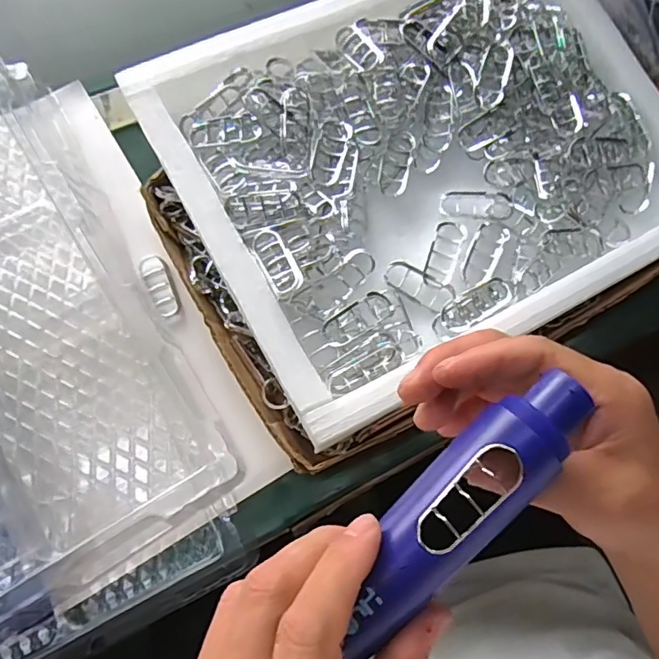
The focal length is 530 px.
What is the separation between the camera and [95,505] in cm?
32.1

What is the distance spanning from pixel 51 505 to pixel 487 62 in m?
0.412

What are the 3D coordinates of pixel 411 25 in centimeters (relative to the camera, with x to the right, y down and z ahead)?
(6.3, -22.4, 40.4)

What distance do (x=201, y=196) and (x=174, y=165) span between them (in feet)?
0.091

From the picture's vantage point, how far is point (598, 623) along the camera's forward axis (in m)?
0.401

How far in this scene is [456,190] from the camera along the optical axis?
0.386m

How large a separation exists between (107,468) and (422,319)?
0.215 meters

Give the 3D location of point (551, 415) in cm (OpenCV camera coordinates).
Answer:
(8.9, 3.4, 20.3)

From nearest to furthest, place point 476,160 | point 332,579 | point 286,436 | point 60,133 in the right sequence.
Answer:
point 332,579, point 286,436, point 476,160, point 60,133

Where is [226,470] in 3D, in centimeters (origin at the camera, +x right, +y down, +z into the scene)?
(-5.7, 8.0, 30.5)

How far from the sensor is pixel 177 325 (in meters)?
0.415

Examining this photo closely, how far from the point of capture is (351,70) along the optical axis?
0.393 metres

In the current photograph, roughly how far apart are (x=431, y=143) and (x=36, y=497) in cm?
34.5

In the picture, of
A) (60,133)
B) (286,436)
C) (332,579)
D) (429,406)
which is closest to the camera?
(332,579)

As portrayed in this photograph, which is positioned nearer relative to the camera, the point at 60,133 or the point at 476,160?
the point at 476,160

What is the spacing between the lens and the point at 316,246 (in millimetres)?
364

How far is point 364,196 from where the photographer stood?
1.259ft

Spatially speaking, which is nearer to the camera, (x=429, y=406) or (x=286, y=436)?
(x=429, y=406)

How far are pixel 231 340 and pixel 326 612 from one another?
24.0 centimetres

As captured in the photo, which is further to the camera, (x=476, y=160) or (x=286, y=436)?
(x=476, y=160)

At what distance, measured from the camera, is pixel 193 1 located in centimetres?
61.9

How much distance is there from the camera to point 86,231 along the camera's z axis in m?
0.356

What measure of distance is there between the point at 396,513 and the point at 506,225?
243 millimetres
